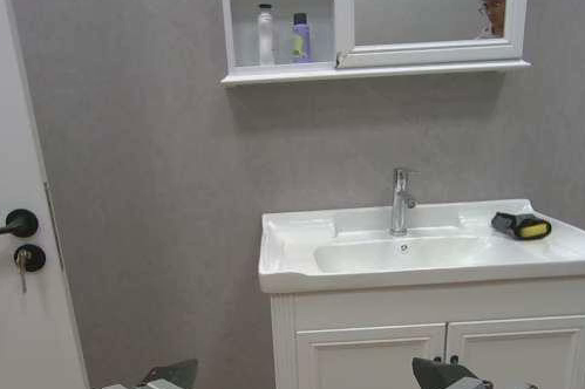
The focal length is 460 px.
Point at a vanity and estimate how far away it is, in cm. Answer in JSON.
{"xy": [367, 299], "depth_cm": 97.7}
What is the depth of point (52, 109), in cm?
129.0
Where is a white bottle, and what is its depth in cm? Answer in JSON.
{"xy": [265, 18], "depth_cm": 115.9}
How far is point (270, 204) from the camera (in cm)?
138.3
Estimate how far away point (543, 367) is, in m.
1.049
